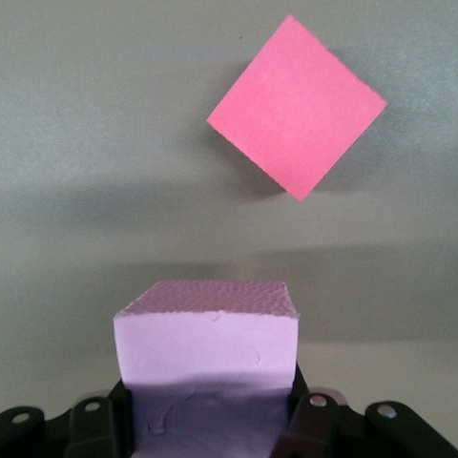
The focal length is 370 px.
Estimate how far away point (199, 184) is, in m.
0.238
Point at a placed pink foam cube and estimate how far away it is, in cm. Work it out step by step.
Location: (294, 112)
Edges: (252, 159), (338, 59)
Size in pixels = sqrt((338 - 252)^2 + (159 - 59)^2) = 132 px
Actual size ≈ 5.7 cm
Distance from the camera = focal length * actual size / size in pixels = 370 * 5.7 / 132 = 16.0 cm
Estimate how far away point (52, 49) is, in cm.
22.8
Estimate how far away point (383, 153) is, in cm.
22.4
